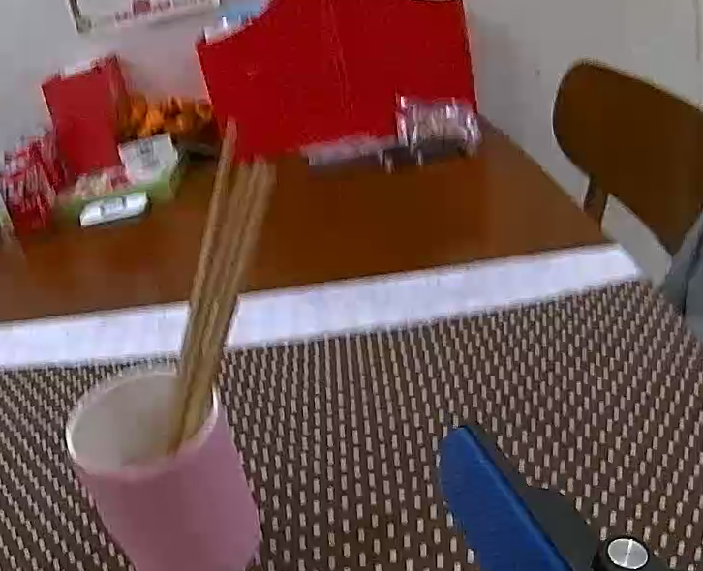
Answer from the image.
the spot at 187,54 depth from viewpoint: 1.00 m.
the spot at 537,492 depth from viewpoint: 0.09 m.
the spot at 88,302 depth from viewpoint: 0.60 m.
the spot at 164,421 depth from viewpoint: 0.31 m.
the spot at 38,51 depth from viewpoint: 0.96 m.
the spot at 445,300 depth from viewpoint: 0.51 m.
